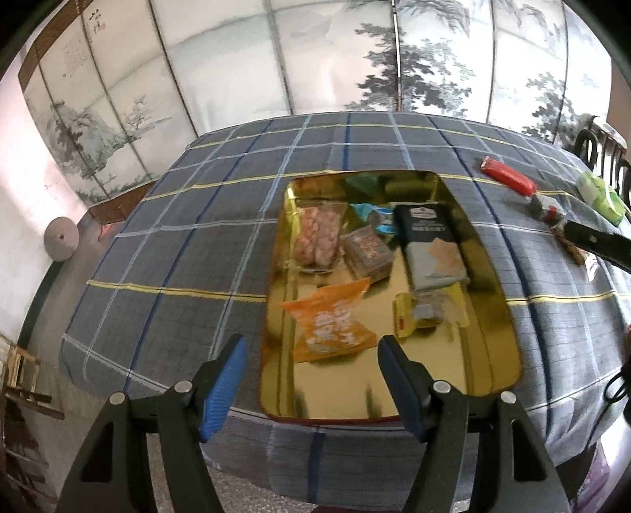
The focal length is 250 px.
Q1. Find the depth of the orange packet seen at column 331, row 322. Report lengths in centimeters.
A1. 16.6 centimeters.

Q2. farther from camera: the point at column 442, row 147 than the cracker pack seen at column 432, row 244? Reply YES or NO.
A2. YES.

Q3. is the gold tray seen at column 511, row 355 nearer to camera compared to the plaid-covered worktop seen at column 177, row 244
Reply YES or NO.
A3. YES.

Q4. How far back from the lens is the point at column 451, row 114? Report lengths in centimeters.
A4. 90.0 centimeters.

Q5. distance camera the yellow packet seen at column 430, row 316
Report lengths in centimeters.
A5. 17.5 centimeters.

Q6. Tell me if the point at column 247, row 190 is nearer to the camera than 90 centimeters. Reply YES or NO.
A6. YES.

